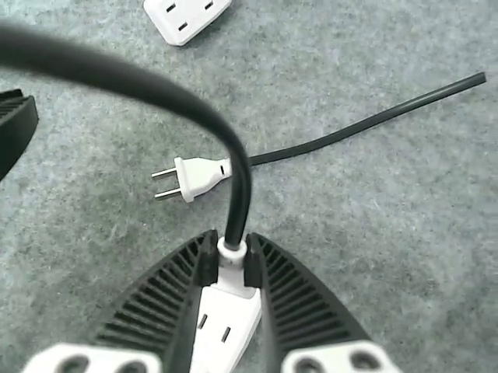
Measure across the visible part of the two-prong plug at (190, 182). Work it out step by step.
Physical span ≈ 2.6 cm
Opposite edges: (190, 201), (192, 158)
Apparent span = sqrt((192 - 190)^2 + (201 - 158)^2) = 43 px
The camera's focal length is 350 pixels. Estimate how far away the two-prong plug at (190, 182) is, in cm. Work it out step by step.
Depth = focal length * physical span / apparent span = 350 * 2.6 / 43 = 21.2 cm
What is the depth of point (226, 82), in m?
0.25
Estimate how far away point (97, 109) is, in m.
0.25
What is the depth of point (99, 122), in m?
0.25
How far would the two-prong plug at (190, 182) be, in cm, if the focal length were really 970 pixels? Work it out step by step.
Depth = focal length * physical span / apparent span = 970 * 2.6 / 43 = 58.7 cm
